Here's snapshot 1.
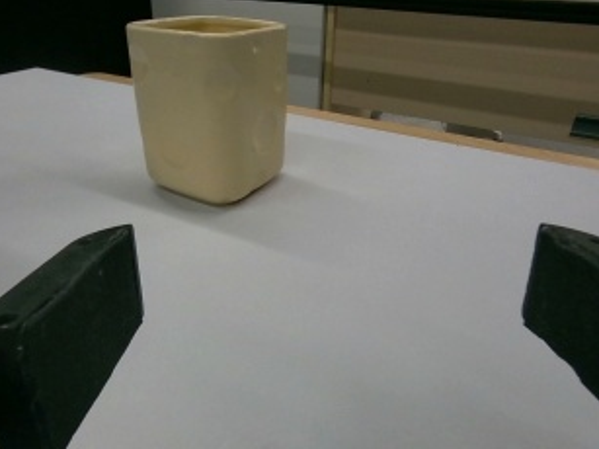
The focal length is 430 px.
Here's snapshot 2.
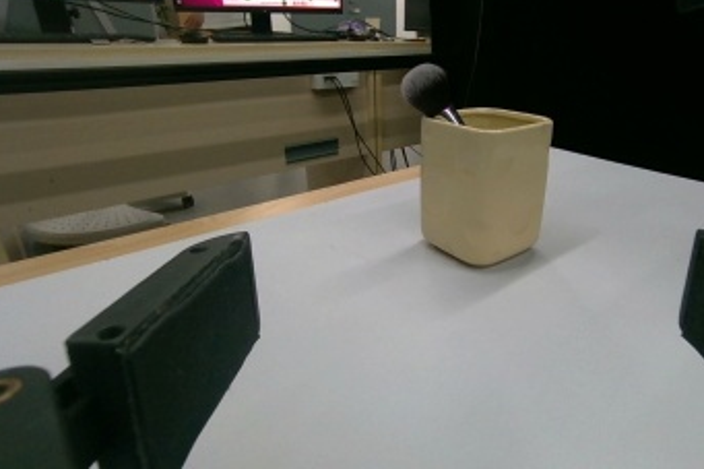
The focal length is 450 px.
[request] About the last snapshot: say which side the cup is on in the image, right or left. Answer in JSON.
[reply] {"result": "right"}
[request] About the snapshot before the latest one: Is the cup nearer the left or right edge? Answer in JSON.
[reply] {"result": "left"}
